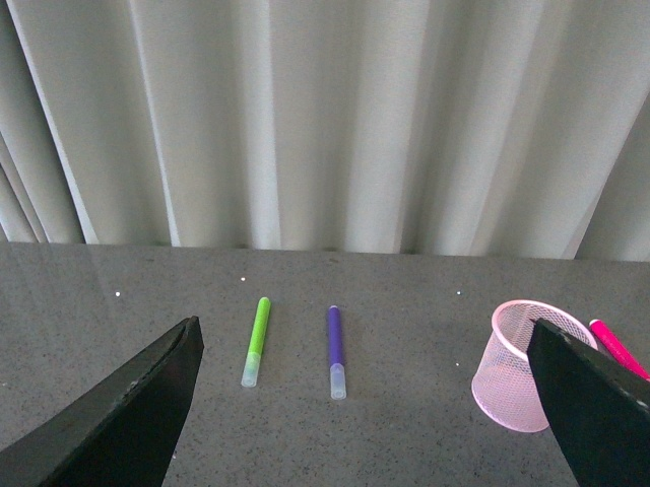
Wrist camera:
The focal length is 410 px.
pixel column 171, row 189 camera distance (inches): 23.0
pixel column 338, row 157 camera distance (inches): 23.6
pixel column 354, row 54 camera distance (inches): 20.3
